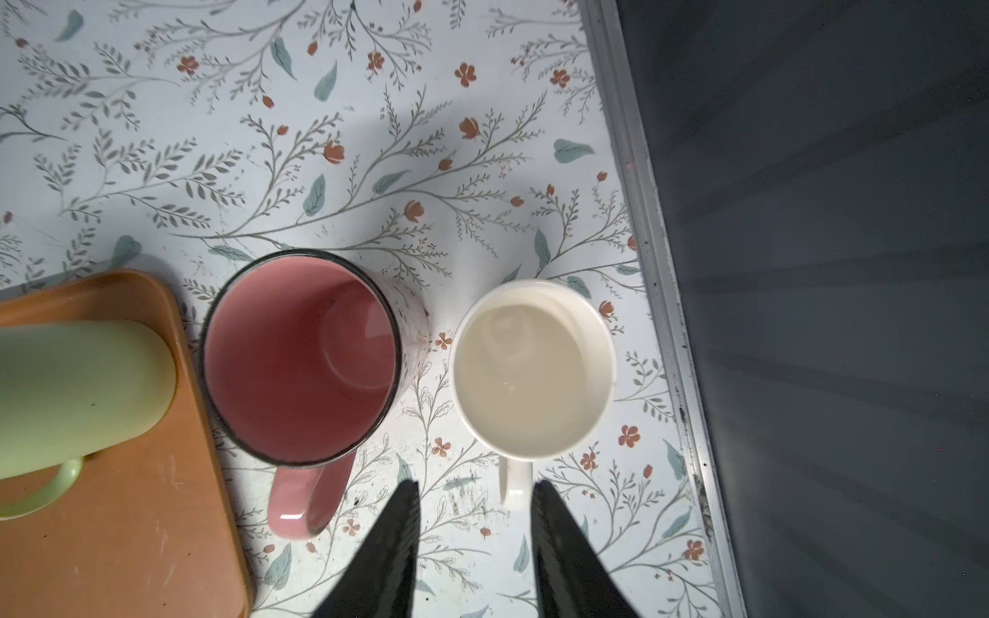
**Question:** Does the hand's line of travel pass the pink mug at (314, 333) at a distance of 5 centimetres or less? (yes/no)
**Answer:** No

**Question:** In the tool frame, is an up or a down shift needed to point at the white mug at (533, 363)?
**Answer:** Down

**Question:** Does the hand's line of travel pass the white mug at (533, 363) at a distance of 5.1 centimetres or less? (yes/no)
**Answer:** No

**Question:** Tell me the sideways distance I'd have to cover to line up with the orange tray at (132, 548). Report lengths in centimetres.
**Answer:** 25.4 centimetres left

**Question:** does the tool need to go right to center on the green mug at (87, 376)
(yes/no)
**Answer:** No

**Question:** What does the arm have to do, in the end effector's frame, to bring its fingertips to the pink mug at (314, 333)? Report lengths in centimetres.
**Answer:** 11.7 centimetres left, 3.8 centimetres down and 14.5 centimetres forward

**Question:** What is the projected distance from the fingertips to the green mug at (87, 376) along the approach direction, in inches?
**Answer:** 3.8 inches

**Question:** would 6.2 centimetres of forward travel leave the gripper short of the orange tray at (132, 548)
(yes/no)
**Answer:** Yes

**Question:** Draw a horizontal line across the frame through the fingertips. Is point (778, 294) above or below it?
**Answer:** Above

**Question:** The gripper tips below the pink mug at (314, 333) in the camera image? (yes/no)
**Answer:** Yes

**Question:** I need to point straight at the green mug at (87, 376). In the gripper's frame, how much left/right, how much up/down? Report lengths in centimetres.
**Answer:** 22.9 centimetres left and 3.7 centimetres down

